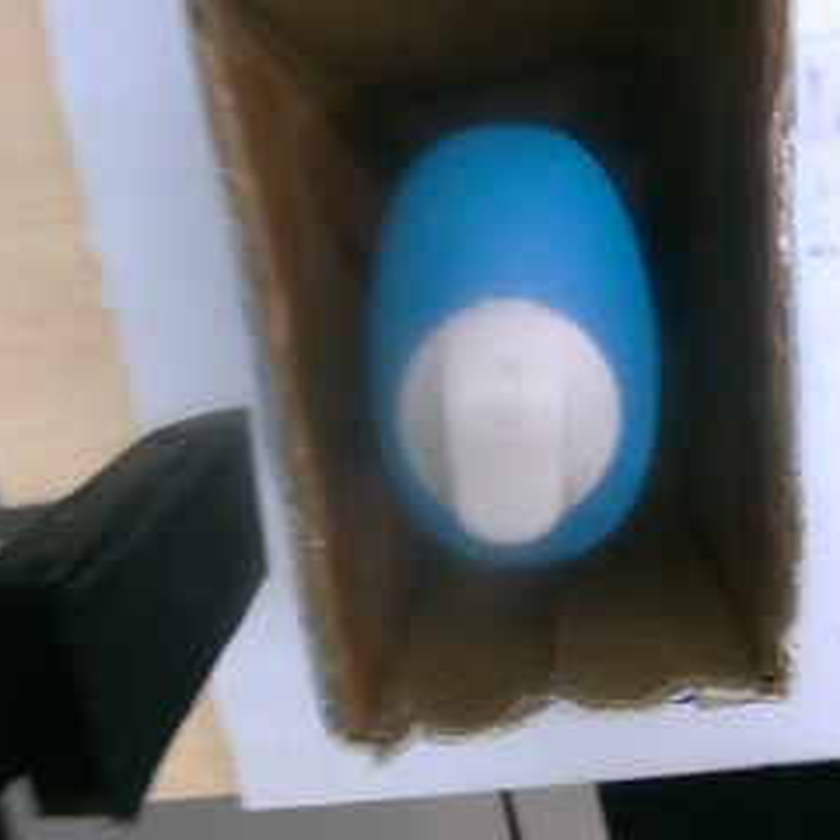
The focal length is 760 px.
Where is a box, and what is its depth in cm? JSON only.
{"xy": [453, 642], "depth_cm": 18.4}
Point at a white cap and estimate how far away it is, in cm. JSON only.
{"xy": [509, 397], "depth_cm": 12.3}
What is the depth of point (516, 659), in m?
0.17
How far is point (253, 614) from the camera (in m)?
0.33
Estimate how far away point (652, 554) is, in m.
0.20
